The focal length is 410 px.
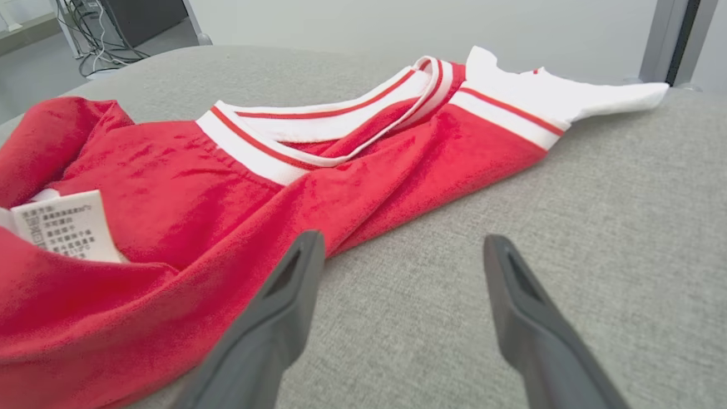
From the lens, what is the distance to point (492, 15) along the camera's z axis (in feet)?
1.957

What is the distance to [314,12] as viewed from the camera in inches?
31.37

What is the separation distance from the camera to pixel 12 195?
8.62 inches

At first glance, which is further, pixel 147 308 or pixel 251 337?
pixel 147 308

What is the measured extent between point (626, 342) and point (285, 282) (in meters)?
0.120

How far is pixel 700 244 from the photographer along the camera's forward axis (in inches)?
6.08

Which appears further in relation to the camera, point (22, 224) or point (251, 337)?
point (22, 224)

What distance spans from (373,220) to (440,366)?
0.075 m

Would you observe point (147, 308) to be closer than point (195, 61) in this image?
Yes

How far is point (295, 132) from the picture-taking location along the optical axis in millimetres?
228

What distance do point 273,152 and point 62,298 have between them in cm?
10.3

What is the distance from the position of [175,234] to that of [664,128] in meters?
0.270

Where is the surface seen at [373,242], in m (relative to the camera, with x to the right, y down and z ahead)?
(0.005, 0.017, 0.189)

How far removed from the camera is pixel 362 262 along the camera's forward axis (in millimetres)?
182

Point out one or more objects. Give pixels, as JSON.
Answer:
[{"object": "garment", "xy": [226, 176]}]

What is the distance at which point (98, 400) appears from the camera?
14.5 cm

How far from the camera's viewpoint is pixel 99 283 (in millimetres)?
146

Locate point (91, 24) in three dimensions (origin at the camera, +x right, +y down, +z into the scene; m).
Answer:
(-1.237, -0.823, 1.989)
